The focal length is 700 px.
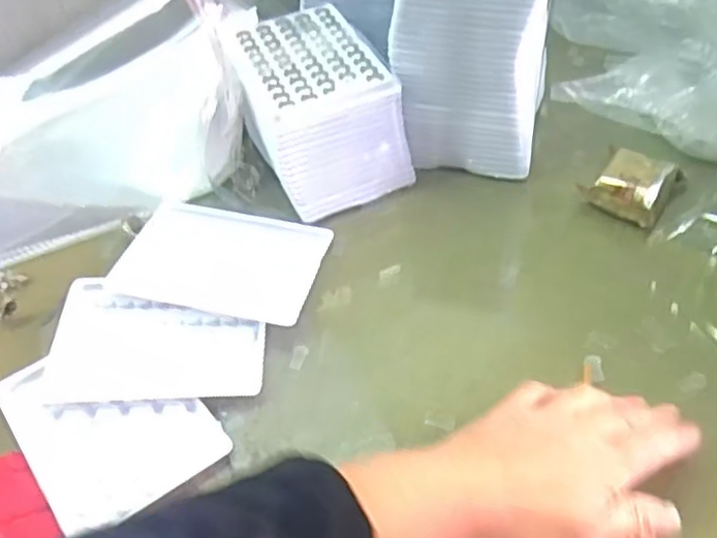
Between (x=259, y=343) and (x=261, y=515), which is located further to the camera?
(x=259, y=343)

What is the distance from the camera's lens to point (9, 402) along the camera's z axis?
1.363 feet

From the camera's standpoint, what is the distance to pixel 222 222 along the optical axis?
1.609 feet

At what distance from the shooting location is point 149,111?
61.7 centimetres

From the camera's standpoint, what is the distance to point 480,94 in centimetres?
47.7

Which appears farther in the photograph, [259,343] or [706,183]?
[706,183]

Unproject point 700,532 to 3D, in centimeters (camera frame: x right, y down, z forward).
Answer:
(17.1, 13.2, 34.2)

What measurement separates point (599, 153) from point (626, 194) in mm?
62

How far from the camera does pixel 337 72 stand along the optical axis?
47.8 centimetres

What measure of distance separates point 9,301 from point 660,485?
0.414 m

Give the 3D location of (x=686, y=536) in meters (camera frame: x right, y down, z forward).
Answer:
(0.163, 0.133, 0.340)

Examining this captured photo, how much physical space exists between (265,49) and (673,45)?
1.059 feet

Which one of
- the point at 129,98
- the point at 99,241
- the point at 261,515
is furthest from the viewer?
the point at 129,98

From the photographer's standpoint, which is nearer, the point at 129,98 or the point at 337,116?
the point at 337,116

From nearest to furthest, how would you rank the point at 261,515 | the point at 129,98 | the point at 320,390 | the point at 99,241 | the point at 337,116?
the point at 261,515, the point at 320,390, the point at 337,116, the point at 99,241, the point at 129,98

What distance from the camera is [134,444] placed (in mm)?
400

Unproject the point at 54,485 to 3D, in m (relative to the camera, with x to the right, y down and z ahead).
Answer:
(-0.163, 0.116, 0.375)

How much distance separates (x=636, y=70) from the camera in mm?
558

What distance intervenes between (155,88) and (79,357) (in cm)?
27.5

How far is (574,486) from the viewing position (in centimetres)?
29.7

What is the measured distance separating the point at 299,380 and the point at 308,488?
16.9cm

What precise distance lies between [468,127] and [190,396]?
0.264 m

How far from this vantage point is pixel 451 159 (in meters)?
0.523
